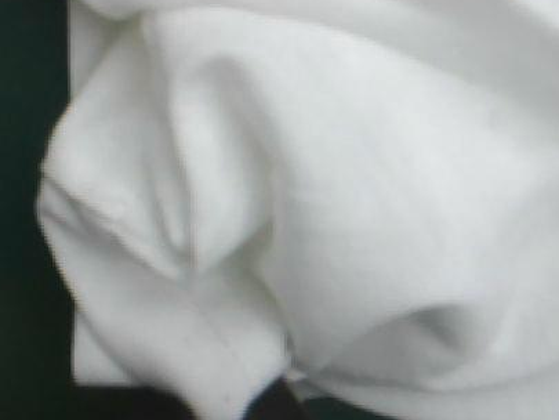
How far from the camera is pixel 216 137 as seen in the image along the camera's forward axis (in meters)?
0.087

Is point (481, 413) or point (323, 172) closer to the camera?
point (323, 172)

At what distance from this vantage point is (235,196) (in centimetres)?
8.9

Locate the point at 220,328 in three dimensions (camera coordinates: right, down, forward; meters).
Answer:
(-0.008, 0.017, 0.096)

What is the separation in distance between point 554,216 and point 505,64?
0.023 m

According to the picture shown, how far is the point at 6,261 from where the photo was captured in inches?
4.13

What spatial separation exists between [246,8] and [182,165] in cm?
2.1

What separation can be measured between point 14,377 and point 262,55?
0.070 meters

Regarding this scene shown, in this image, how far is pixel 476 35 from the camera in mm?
91

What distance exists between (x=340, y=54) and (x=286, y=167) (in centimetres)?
1.6

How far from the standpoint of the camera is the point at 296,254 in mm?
89

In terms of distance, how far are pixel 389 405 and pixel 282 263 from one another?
0.116 feet

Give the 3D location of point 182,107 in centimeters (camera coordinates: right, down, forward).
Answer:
(-1.2, -1.3, 8.5)

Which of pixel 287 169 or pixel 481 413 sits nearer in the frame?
pixel 287 169

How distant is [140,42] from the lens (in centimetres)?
9.0

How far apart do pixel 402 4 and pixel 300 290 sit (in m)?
0.039

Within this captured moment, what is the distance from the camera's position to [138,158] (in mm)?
90

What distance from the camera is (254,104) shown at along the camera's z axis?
8.5 cm

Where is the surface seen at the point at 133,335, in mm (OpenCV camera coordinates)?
(-21, 18, 95)

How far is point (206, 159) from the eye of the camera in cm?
8.6
